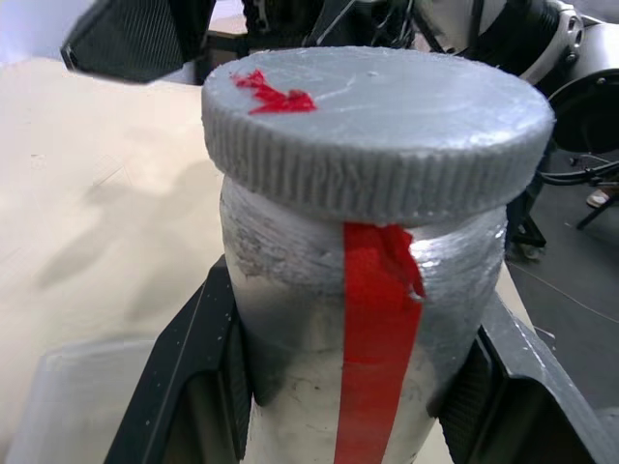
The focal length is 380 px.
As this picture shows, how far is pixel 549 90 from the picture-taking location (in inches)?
9.79

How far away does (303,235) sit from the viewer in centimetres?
5.4

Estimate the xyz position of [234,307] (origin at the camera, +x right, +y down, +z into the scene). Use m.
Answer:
(-0.013, 0.013, 0.068)

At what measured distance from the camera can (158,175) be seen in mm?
394

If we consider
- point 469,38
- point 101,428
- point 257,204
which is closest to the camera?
point 257,204

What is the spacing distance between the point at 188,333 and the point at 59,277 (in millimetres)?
257

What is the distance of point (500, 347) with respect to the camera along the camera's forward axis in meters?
0.06

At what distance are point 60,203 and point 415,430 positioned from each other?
366 millimetres

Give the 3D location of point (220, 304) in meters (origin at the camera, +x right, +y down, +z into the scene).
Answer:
(-0.016, 0.013, 0.068)

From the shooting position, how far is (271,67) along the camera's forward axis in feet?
0.21

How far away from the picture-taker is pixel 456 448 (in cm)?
6.9

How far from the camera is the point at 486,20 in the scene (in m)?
0.23

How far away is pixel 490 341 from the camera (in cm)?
6.2

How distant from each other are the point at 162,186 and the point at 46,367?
0.21m

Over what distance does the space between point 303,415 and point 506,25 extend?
251mm

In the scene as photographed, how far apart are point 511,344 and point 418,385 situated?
16 millimetres

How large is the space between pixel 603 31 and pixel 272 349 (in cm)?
30.4

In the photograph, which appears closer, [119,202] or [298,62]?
[298,62]

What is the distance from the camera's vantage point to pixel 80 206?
0.34 metres

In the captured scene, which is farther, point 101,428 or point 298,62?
point 101,428

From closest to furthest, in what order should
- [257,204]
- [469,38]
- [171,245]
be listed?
[257,204]
[469,38]
[171,245]

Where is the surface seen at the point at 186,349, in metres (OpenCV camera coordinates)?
(-0.020, 0.019, 0.061)

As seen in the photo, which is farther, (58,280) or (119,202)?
(119,202)
